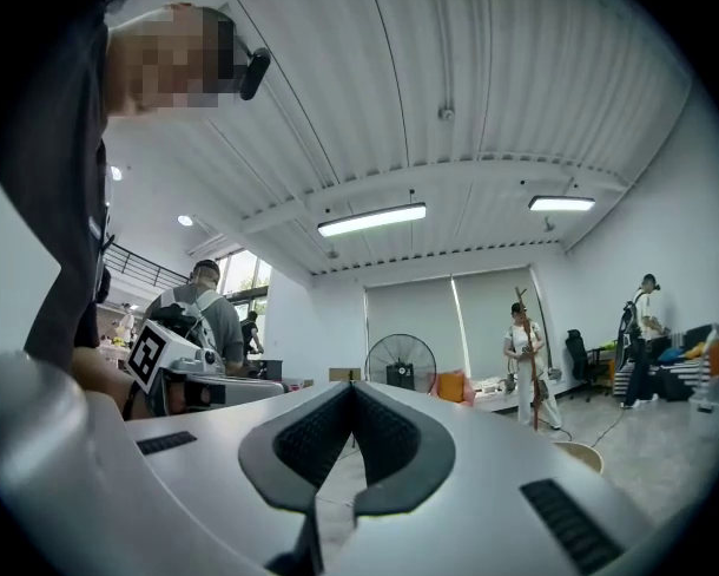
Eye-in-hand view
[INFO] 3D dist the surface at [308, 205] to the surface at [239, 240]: 1.04 meters
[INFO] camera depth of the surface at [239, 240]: 1.97 meters
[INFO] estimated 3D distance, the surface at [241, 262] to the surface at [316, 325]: 3.77 meters
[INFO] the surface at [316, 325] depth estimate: 3.38 meters
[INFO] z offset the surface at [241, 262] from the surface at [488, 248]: 2.21 meters
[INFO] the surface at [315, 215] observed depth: 2.06 meters
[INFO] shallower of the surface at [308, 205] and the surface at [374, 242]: the surface at [308, 205]
